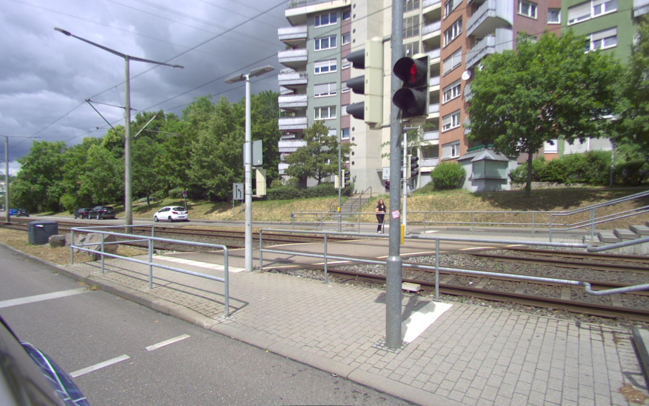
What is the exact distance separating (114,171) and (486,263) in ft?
175

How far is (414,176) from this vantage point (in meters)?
12.8

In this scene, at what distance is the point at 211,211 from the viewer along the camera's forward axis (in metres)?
35.4

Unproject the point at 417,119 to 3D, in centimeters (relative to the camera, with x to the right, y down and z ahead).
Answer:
(94, -77, 325)

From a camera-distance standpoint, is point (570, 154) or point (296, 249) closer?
point (296, 249)

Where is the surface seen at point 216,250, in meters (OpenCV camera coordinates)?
(-3.22, 1.48, 10.51)

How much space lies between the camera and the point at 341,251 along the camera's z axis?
951cm

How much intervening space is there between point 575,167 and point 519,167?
12.1ft

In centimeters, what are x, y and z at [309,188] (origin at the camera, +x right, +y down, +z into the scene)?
(-100, -131, 3413)

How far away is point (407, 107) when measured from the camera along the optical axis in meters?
3.25

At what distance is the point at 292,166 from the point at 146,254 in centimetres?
2586

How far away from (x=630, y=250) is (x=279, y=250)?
9.80m

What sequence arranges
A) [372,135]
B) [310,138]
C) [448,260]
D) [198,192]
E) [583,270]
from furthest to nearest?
[198,192]
[372,135]
[310,138]
[448,260]
[583,270]

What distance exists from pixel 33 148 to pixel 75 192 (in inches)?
755

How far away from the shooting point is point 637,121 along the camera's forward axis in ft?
50.4

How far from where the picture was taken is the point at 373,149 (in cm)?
3837

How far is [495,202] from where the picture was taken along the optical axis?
19.8m

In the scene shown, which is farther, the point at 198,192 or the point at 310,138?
the point at 198,192

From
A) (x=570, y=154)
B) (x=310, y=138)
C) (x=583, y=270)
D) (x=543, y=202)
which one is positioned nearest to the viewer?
(x=583, y=270)

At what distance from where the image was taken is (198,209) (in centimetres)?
3769

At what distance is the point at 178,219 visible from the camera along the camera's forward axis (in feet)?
103

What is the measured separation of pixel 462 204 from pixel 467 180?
27.1ft
